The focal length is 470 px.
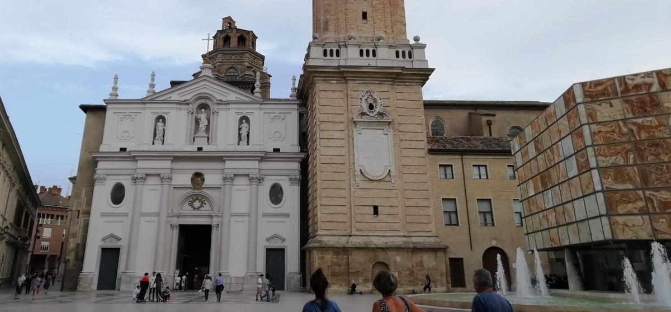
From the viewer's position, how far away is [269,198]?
101 feet

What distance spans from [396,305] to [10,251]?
42264 mm

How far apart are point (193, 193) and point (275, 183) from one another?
17.9ft

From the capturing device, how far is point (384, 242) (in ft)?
85.6

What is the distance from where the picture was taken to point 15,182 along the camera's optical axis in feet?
116

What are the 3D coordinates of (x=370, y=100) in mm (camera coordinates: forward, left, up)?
(29266, -2197, 3462)

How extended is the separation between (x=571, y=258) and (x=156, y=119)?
26661 mm

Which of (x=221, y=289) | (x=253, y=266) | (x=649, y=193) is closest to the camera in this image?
(x=649, y=193)

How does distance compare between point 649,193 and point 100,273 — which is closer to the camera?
point 649,193

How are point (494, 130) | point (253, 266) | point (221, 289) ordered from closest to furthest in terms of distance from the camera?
point (221, 289), point (253, 266), point (494, 130)

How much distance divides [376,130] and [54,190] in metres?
70.0

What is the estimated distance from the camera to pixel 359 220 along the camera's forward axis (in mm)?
26672

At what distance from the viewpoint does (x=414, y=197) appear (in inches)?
1084

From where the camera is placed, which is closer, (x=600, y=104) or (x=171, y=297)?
(x=600, y=104)

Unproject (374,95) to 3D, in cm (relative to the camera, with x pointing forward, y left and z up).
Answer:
(2939, -249, 379)

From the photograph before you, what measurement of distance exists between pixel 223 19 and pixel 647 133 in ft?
160

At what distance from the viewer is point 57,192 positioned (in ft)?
257

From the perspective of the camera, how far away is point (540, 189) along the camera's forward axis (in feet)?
66.9

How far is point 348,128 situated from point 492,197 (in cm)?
1003

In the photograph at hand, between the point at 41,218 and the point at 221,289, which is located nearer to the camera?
the point at 221,289

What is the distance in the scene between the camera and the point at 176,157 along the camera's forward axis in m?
31.0

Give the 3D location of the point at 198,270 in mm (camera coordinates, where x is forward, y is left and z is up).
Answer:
(32938, 9671, -8089)

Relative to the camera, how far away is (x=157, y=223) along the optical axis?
1165 inches
